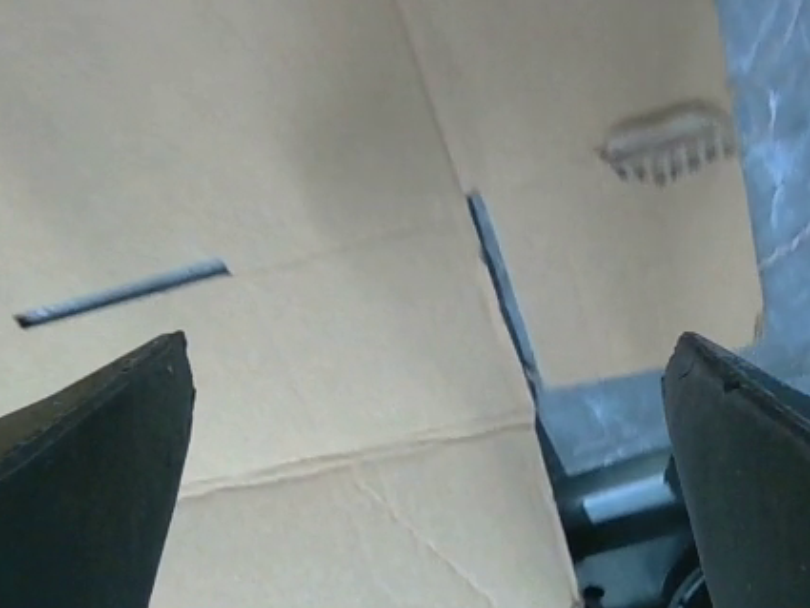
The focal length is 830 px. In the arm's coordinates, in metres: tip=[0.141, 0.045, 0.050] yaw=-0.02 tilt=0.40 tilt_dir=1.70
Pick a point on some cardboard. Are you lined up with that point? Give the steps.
Cardboard: pixel (67, 46)
Going straight down, the gripper lands at: (442, 235)
Offset right in the picture: about -0.080 m
Offset up in the picture: about 0.043 m
Picture right, in the arm's axes = (cos(yaw), sin(yaw)) = (cos(-0.02), sin(-0.02)) = (1.000, -0.020)
Picture up, in the arm's axes = (-sin(yaw), cos(yaw)) = (0.020, 1.000)
Move = offset right * picture right + offset up * picture up = -0.080 * (1.000, -0.020) + 0.043 * (0.020, 1.000) = (-0.079, 0.045) m
Target = tip + move = (0.141, 0.045) + (-0.079, 0.045) = (0.062, 0.090) m
Length of the move = sqrt((-0.079)^2 + 0.045^2) = 0.091 m
Lined up (within 0.02 m)? 0.091 >= 0.02, so no
